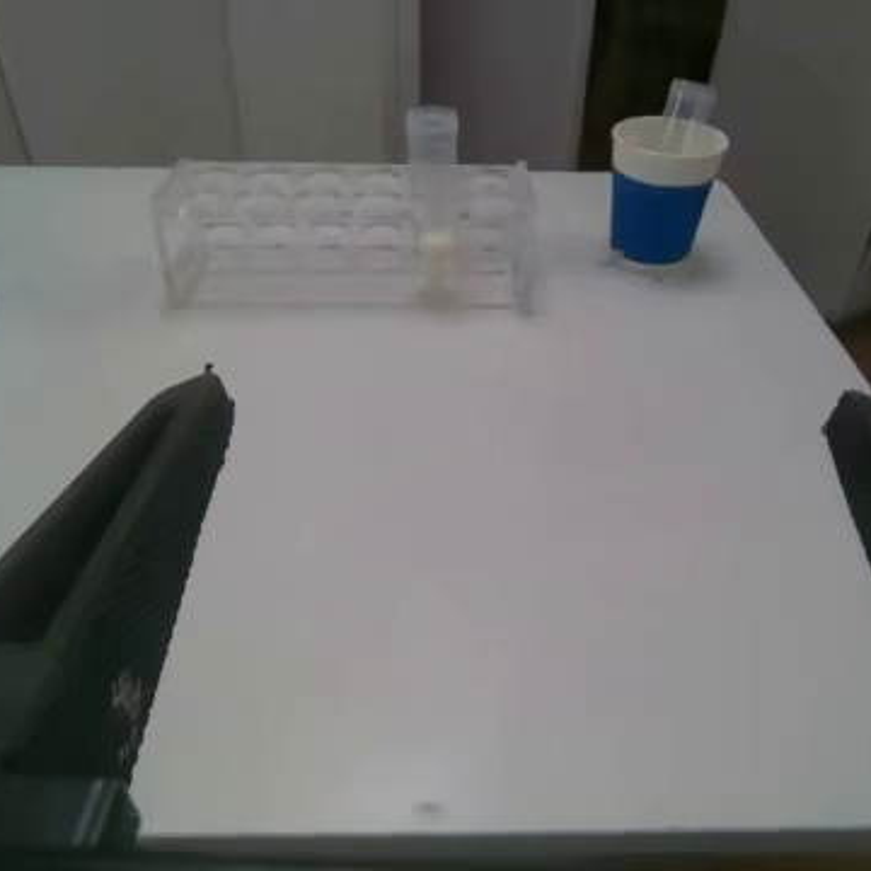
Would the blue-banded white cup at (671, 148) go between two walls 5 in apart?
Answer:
yes
